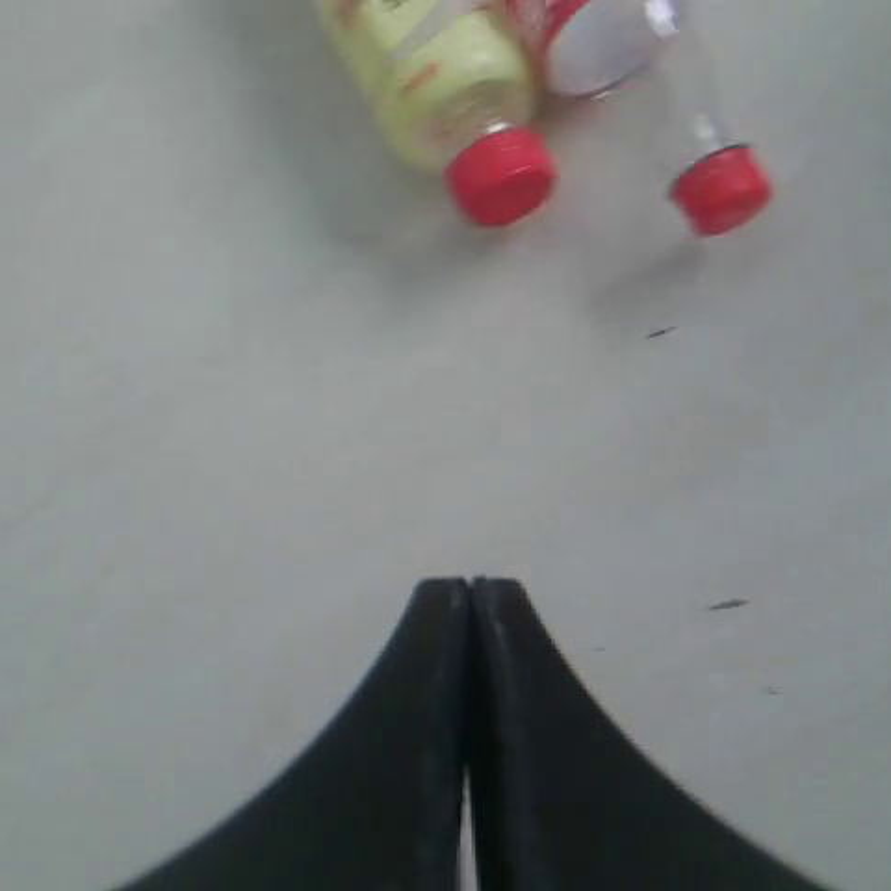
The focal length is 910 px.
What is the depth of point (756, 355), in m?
0.343
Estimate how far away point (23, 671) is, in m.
0.440
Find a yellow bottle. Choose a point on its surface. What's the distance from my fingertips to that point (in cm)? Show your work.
Where the fingertips would meet: at (481, 647), depth ≈ 12.0 cm
Yellow bottle: at (444, 78), depth ≈ 33.5 cm
Ahead = object depth − fingertip depth = 33.5 − 12.0 = 21.5 cm
Right of the fingertips ≈ -1.0 cm
Down from the fingertips ≈ -15.1 cm
Distance = √(ahead² + right² + down²) = √(21.5² + (-1.0)² + (-15.1)²) = 26.3 cm
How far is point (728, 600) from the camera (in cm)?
33.6
